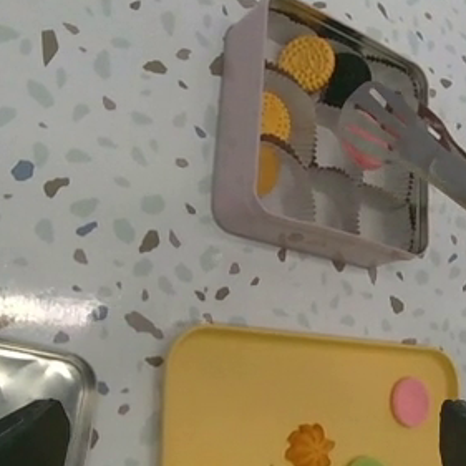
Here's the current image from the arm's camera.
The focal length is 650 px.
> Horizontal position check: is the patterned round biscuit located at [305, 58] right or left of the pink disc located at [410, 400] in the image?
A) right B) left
B) left
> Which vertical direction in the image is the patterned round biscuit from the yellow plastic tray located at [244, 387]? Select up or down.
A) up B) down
A) up
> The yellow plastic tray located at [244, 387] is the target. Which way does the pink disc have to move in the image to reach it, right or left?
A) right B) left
B) left
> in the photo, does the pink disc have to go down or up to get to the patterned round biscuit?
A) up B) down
A) up
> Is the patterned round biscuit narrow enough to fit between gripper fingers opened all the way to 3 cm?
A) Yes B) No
B) No
